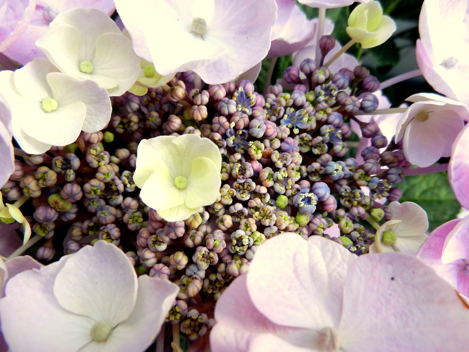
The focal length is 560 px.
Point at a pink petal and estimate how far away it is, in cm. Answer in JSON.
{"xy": [301, 279], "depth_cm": 11.5}
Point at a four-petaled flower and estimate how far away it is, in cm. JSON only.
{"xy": [177, 174], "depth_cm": 12.3}
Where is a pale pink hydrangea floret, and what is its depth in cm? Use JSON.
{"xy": [402, 229], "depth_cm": 13.7}
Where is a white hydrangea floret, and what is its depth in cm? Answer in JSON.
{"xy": [91, 49], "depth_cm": 12.9}
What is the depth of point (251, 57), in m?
0.12
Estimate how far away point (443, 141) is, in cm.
13.7
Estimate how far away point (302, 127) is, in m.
0.14
